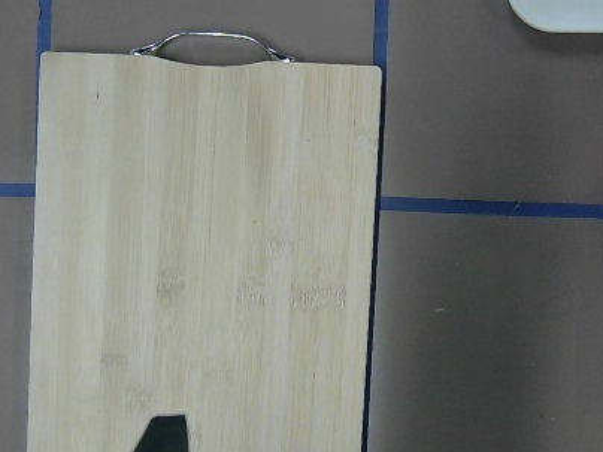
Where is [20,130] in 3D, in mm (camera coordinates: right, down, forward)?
(-206, -70, 512)

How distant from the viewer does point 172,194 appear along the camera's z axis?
0.49 metres

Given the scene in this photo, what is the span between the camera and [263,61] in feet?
1.58

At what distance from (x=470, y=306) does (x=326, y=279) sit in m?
0.10

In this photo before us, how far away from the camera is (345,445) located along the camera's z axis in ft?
1.63

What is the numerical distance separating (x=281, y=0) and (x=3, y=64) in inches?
8.20

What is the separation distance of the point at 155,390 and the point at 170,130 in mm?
187

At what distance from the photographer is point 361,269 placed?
48.4 cm

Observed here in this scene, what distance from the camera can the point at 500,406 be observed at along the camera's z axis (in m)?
0.49

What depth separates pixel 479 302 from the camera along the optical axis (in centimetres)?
48.7

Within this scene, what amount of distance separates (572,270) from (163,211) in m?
0.29

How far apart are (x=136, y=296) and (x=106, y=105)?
0.14 metres

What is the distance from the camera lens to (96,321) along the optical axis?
19.99 inches

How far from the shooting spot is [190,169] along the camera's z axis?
1.609 ft

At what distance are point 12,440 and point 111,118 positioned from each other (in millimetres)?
253

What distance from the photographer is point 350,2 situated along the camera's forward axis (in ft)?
1.58

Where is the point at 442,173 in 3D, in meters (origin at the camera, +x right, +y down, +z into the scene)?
(0.099, -0.037, 0.484)

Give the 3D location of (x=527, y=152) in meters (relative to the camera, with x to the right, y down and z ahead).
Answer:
(0.158, -0.051, 0.477)
